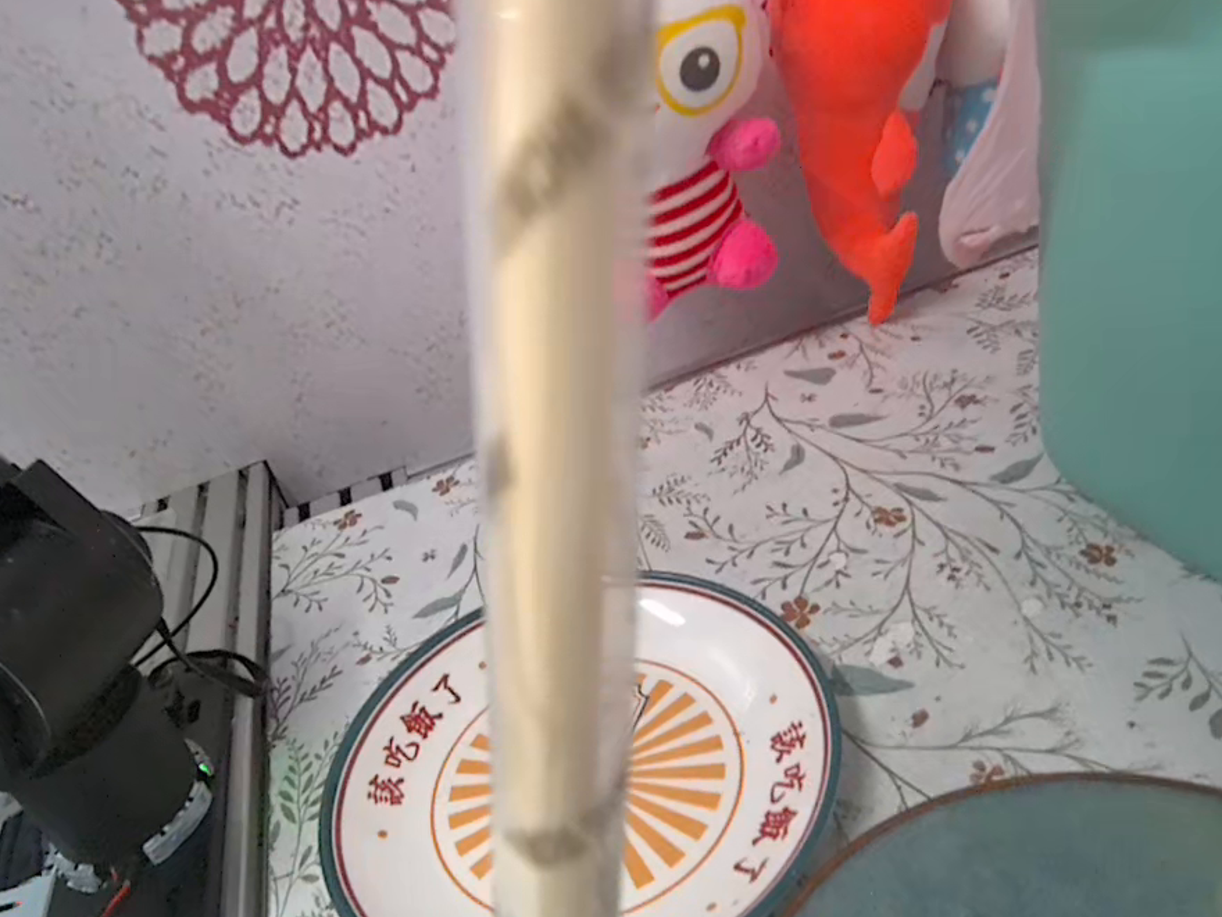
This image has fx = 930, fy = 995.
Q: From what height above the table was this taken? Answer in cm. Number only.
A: 27.8
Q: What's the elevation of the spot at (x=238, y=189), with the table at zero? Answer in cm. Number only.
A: 16.4
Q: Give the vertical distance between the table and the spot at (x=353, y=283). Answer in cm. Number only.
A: 9.1
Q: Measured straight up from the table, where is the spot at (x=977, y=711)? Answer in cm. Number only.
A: 0.0
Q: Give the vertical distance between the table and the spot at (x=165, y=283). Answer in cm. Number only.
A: 12.8
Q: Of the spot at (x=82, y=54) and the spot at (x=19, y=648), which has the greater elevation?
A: spot at (x=82, y=54)
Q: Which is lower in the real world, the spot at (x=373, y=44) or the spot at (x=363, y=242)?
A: spot at (x=363, y=242)
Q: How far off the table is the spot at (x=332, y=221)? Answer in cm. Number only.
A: 13.1
